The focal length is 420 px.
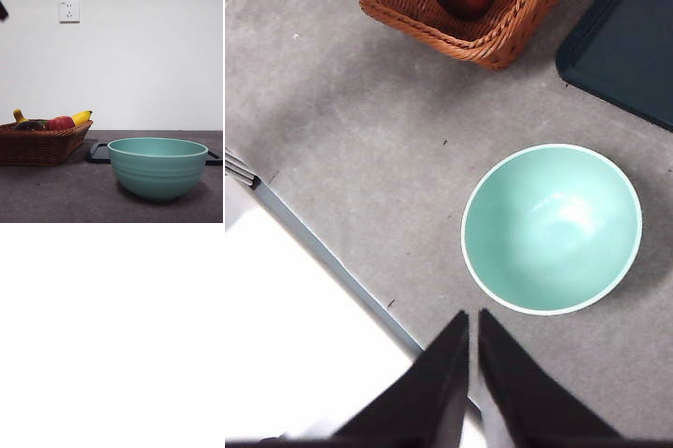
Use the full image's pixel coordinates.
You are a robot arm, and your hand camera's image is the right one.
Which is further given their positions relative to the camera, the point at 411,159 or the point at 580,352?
the point at 411,159

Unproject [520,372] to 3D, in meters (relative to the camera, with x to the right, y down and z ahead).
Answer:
(0.014, 0.030, 0.085)

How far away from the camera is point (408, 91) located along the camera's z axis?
445 millimetres

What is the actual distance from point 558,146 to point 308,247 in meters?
0.274

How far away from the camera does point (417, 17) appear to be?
0.459m

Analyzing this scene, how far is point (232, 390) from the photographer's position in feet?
1.358

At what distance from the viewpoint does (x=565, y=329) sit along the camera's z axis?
304mm

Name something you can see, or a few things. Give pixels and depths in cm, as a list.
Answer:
- bowl [553,228]: 32.9 cm

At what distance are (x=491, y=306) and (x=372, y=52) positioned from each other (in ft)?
1.069

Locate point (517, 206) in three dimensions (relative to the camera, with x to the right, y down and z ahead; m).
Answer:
(0.055, -0.014, 0.333)

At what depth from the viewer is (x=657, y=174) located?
0.311m

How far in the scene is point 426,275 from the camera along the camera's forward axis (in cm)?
36.5

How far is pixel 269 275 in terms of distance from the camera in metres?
0.442

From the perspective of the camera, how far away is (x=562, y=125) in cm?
35.8

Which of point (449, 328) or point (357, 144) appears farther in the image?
point (357, 144)

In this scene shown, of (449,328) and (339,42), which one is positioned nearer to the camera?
(449,328)

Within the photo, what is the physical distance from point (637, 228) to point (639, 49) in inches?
7.01

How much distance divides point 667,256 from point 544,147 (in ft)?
0.381
